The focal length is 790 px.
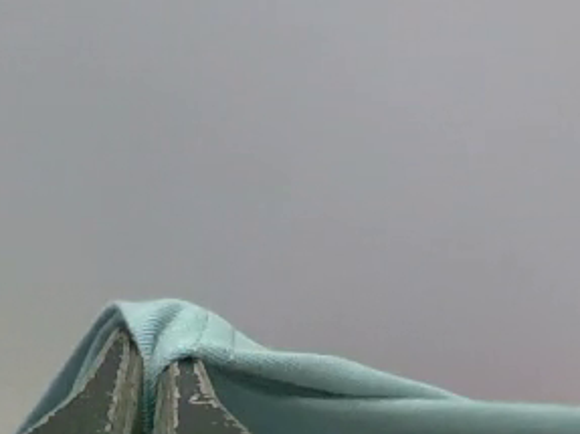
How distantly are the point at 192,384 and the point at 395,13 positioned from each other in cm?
57.3

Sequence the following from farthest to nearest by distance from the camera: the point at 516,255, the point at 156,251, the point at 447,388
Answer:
the point at 447,388, the point at 516,255, the point at 156,251

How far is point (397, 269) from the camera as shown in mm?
790

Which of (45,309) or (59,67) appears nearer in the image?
(59,67)

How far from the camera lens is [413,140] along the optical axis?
71.4 centimetres

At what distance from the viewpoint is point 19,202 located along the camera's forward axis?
639 millimetres

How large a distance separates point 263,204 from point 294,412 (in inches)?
21.61

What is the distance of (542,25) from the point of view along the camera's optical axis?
690mm

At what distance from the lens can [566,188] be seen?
0.79 meters

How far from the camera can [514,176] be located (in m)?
0.77

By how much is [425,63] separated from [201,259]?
0.842 feet

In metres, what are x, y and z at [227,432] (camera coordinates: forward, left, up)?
(0.094, 0.008, -0.026)

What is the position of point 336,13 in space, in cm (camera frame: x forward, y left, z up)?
(63.2, -3.4, 15.8)

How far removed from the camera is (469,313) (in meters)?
0.85

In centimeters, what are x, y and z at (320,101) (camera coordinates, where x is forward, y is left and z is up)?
(66.9, -2.3, 9.5)

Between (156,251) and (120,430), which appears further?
(156,251)

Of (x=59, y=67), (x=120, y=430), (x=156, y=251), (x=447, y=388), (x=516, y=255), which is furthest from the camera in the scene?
(x=447, y=388)

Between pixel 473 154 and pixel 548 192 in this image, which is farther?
pixel 548 192

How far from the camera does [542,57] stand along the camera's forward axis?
70.6 centimetres

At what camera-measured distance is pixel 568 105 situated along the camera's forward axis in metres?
0.74

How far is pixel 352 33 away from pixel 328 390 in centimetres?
51.5

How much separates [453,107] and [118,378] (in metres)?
0.63

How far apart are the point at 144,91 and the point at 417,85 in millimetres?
230
